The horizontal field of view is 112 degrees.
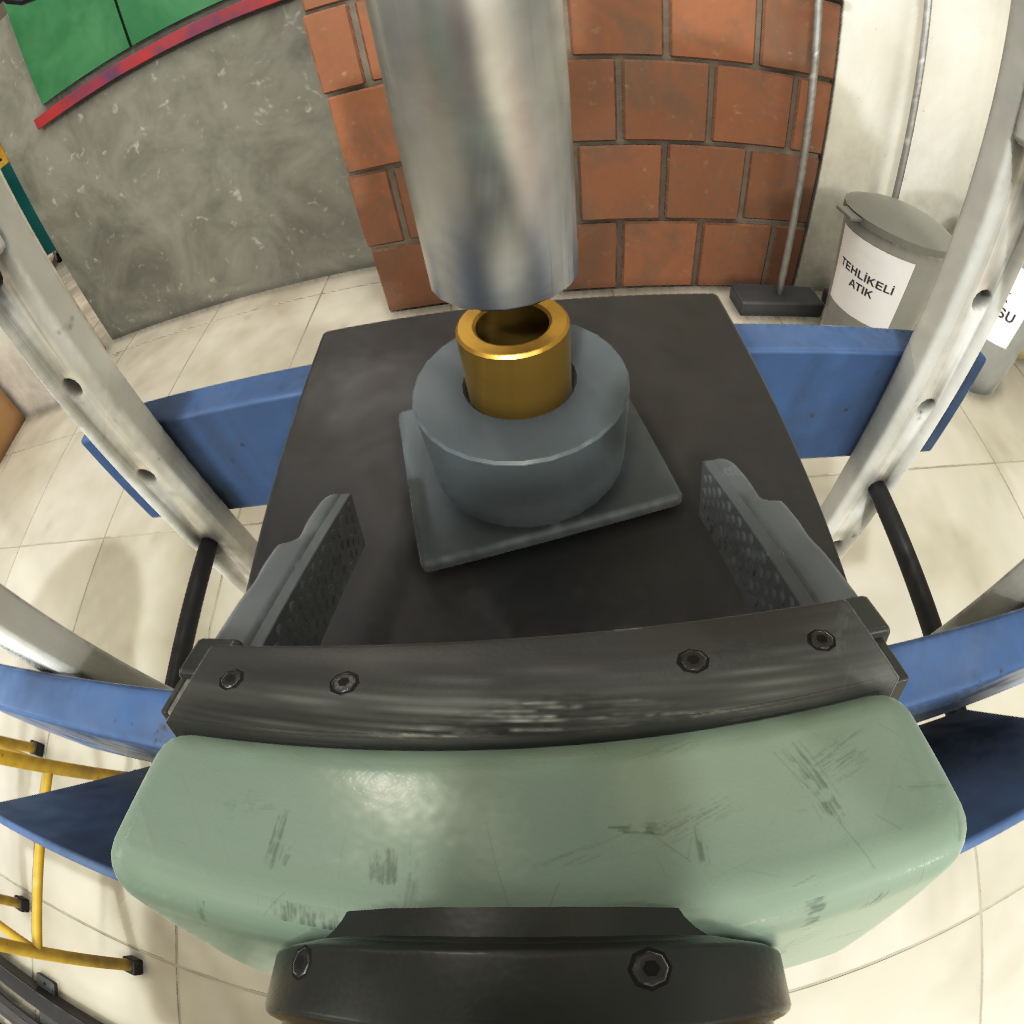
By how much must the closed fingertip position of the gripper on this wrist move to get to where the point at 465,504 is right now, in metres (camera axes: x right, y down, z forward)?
(-0.023, 0.000, 0.041)

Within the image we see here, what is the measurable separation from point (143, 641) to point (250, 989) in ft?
2.121

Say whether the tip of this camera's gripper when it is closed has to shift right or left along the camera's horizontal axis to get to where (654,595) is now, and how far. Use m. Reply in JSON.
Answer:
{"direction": "right", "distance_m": 0.049}

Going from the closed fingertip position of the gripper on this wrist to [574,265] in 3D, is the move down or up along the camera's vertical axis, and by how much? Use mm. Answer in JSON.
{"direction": "up", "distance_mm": 71}

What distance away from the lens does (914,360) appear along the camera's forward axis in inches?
10.84

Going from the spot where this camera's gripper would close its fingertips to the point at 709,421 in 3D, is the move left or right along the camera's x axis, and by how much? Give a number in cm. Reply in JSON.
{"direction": "right", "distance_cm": 9.0}

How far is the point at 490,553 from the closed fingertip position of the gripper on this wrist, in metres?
0.046

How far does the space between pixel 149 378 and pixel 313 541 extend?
162.6 centimetres

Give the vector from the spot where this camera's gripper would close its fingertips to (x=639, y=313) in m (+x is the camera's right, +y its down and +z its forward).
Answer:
(0.071, -0.115, 0.126)

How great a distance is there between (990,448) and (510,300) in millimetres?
1309

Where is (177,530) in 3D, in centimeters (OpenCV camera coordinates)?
(-30.2, 1.7, 40.6)

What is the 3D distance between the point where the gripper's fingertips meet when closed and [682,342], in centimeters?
16.8

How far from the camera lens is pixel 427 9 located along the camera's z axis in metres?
0.073

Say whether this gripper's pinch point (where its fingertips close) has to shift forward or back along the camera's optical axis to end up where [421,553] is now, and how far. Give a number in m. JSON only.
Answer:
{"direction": "forward", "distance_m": 0.040}

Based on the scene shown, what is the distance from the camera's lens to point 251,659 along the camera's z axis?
7.8 cm

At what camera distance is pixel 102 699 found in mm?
209

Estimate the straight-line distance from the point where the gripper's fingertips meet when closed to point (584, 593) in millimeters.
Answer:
51

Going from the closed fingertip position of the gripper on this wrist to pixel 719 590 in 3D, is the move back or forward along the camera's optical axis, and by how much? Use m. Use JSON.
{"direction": "forward", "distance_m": 0.025}

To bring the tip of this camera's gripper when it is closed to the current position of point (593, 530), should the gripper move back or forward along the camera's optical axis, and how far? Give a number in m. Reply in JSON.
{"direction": "forward", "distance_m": 0.046}

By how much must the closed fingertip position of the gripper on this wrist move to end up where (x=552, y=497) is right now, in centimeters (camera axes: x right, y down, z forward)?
(1.0, -0.3, 2.5)
